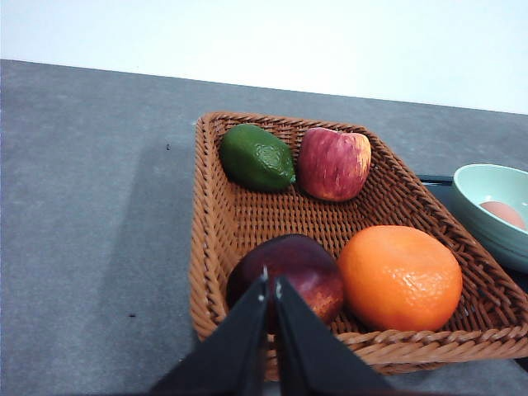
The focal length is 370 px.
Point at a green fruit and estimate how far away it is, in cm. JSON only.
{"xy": [257, 161], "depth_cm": 34.8}
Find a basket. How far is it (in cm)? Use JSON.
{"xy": [235, 218], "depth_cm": 33.1}
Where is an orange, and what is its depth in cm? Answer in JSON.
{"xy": [402, 276], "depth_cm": 21.7}
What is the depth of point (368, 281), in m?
0.22
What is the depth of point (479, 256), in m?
0.25
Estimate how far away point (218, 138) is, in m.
0.38
